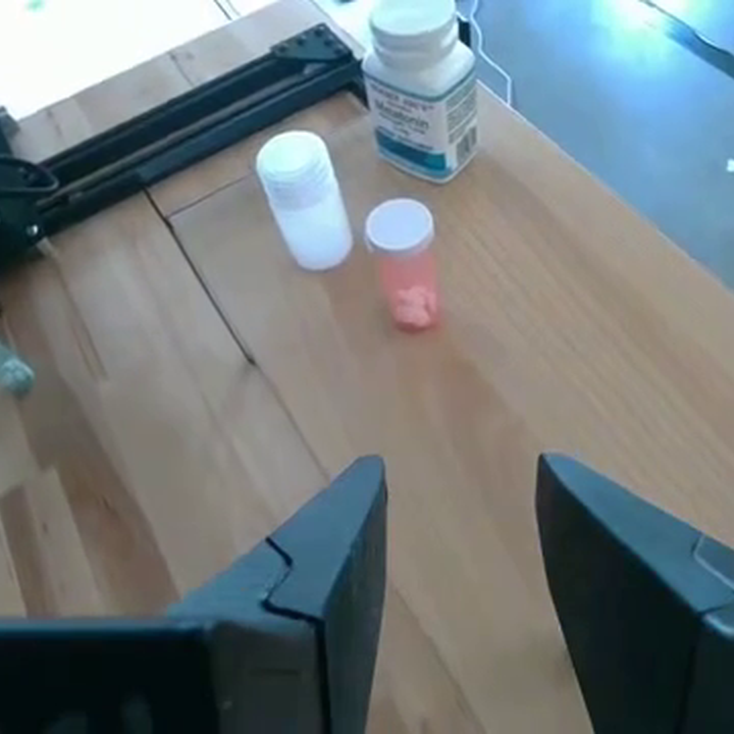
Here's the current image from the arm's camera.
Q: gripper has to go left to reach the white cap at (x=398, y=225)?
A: yep
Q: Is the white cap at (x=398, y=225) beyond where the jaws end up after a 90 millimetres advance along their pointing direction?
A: yep
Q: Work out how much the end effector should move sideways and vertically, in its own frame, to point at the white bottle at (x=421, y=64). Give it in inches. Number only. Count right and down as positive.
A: -0.3, -3.1
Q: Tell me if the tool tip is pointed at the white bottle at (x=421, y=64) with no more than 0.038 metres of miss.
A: nope
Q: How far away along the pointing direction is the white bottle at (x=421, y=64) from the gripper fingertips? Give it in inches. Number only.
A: 9.2
